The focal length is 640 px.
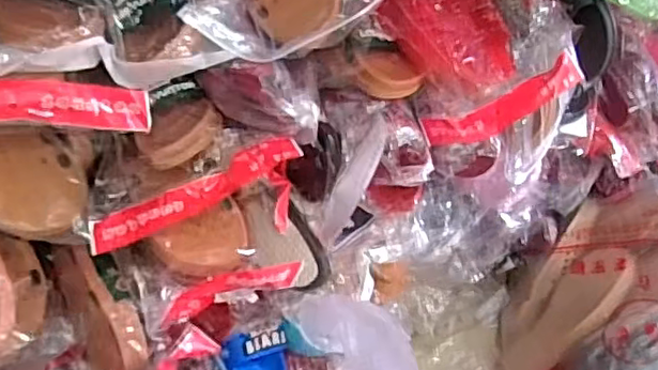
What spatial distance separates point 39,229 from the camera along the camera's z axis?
23.35 inches

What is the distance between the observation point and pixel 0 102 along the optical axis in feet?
1.70

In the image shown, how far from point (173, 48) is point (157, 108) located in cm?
6.7

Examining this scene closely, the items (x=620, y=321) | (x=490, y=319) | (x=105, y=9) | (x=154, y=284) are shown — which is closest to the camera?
(x=105, y=9)

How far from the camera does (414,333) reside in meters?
0.91

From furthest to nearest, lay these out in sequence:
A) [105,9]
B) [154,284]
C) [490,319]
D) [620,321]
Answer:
[490,319], [620,321], [154,284], [105,9]

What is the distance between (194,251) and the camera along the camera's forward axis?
2.037 feet

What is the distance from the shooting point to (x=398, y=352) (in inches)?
19.52

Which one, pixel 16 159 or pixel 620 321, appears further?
pixel 620 321

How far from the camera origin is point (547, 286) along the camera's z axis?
85.3 cm

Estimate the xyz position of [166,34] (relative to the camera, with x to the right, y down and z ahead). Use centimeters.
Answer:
(-14.2, -13.4, 58.8)

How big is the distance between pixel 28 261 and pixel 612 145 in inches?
25.85

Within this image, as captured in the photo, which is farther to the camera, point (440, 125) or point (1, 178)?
point (440, 125)

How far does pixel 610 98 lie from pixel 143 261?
0.56m

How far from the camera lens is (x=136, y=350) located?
63.1 centimetres

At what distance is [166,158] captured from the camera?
60.4 cm

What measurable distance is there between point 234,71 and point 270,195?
6.32 inches

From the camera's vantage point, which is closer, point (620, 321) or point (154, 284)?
point (154, 284)

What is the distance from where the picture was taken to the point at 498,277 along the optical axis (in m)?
0.96

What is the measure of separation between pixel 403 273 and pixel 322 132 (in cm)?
31.0

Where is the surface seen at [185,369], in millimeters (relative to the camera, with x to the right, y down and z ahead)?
(-152, 199, 738)

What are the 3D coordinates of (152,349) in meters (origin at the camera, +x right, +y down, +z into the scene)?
(-0.163, 0.154, 0.647)

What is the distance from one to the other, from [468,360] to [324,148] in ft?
1.47
